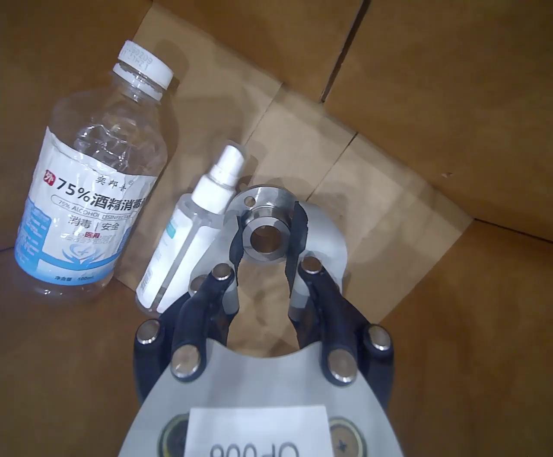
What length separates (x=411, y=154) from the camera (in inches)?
4.64

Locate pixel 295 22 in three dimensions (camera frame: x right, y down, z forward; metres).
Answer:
(0.010, -0.078, 0.077)

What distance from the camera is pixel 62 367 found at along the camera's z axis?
0.364ft

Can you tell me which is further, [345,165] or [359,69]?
[345,165]

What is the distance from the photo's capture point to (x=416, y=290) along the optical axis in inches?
6.02

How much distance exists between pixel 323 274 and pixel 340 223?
7.5cm

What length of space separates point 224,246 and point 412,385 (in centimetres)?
13.9

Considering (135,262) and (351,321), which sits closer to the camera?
(351,321)

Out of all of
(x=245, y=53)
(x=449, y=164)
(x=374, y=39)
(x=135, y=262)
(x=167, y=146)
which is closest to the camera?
(x=374, y=39)

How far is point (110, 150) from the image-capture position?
0.11m

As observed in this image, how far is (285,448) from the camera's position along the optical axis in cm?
4.1

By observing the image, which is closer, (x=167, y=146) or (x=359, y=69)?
(x=359, y=69)

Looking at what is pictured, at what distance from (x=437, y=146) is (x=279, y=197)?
0.09 metres

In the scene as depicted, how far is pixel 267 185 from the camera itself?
13.1cm

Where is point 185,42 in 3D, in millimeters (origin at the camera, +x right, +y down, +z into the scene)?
(-57, -118, 130)

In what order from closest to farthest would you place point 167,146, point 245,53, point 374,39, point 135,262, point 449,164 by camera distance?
point 374,39 < point 449,164 < point 245,53 < point 167,146 < point 135,262

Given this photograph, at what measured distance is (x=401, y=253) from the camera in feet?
0.49

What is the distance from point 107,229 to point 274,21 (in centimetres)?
14.4

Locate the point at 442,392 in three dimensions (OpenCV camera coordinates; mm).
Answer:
(91, 91, 99)

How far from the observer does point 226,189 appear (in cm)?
12.6

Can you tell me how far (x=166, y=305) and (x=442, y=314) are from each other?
18.7cm

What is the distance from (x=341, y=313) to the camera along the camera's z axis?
0.230 ft

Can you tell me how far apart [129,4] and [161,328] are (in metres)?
0.18
